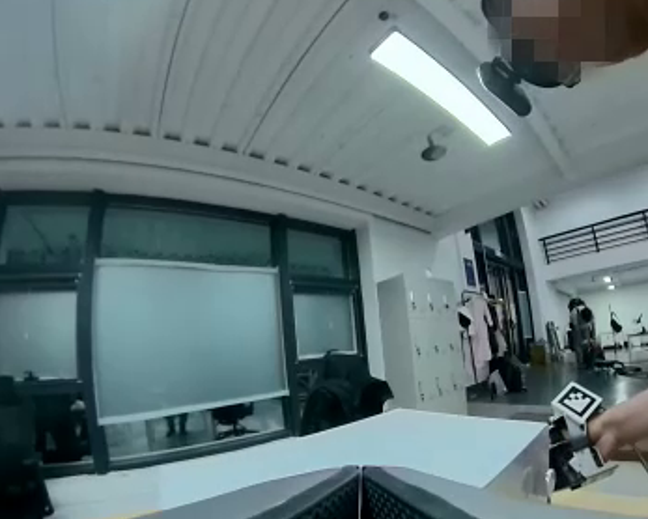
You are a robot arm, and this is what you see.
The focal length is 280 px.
1. distance from camera to pixel (x=443, y=129)? Report lengths in m.
approximately 2.37 metres
2. In this picture, how far from the camera is pixel (x=281, y=374)? Report lengths in m.
approximately 2.61 metres
3. Where along the depth axis is pixel (x=197, y=305), counting from the camera? Report lengths in m.
approximately 2.45 metres
